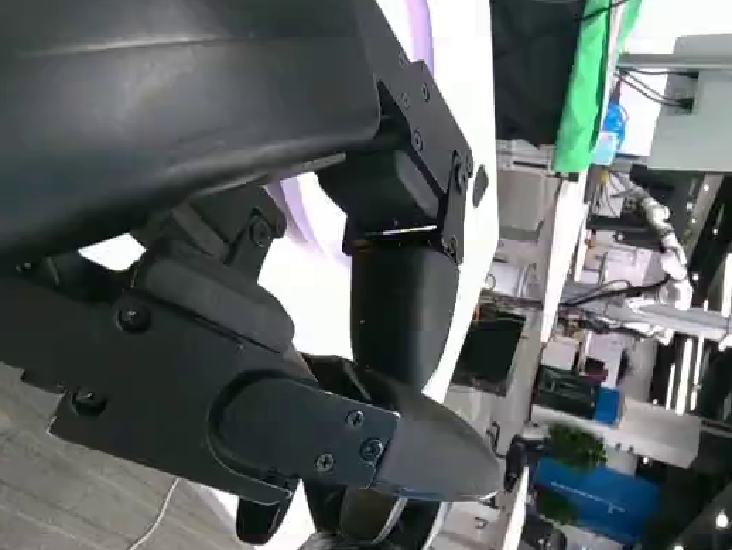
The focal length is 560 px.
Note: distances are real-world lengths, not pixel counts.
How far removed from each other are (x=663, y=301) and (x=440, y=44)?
7.315 feet

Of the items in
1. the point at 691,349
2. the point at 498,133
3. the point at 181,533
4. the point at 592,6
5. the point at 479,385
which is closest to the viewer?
the point at 592,6

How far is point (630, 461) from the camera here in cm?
512.3

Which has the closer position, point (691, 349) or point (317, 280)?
point (317, 280)

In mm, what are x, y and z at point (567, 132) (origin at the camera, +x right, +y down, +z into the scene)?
(359, -255, 982)

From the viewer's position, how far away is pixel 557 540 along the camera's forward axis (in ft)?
15.202

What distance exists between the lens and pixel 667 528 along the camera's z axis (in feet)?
15.537

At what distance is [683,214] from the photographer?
2510 millimetres

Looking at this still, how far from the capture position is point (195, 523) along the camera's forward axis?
162.8 centimetres

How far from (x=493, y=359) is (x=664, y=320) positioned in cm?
83.9

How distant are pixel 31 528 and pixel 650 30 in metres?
2.474

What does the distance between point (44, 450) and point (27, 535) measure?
176mm

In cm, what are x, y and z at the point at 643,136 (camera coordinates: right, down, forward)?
(113.3, -56.8, 222.9)

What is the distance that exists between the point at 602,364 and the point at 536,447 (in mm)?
1044

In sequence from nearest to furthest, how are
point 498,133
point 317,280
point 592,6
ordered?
point 317,280 → point 592,6 → point 498,133

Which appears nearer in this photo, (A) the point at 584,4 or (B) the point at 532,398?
(A) the point at 584,4

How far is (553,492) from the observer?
520.9 cm

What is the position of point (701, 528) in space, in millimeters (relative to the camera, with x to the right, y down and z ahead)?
(2766, 2096, 4385)

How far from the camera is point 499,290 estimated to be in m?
2.651

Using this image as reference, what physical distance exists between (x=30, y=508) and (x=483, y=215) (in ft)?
3.529

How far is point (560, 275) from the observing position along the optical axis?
155.4 centimetres

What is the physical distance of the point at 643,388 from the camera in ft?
16.951

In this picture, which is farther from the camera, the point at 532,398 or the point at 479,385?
the point at 532,398
